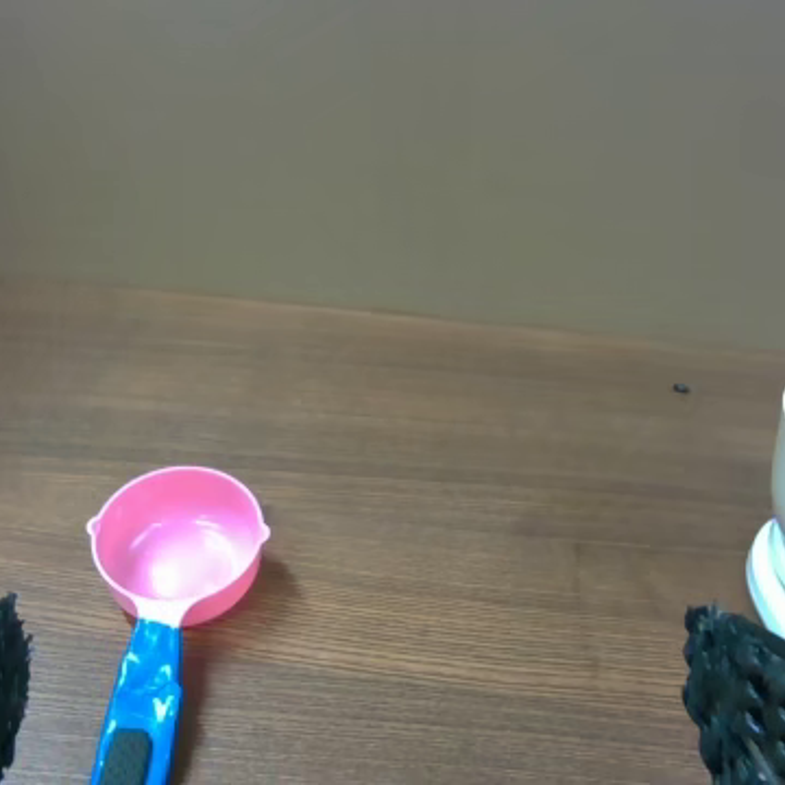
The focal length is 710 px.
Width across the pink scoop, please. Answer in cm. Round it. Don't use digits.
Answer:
Seven centimetres
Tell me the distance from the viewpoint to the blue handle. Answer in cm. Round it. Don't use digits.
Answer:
Twenty-five centimetres
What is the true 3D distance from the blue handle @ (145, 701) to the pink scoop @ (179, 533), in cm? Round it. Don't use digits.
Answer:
Nine centimetres
